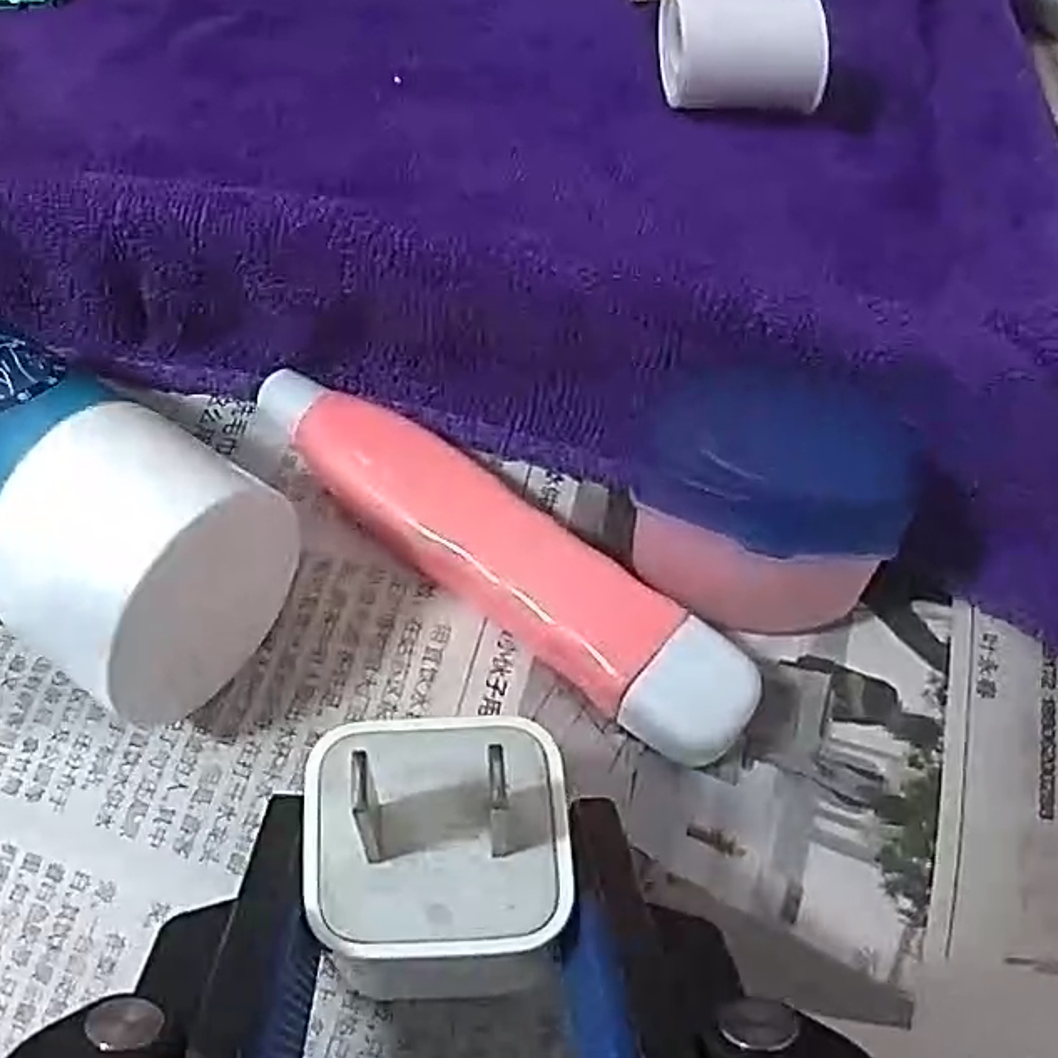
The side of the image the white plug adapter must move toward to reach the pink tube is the right.
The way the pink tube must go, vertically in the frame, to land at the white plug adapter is down.
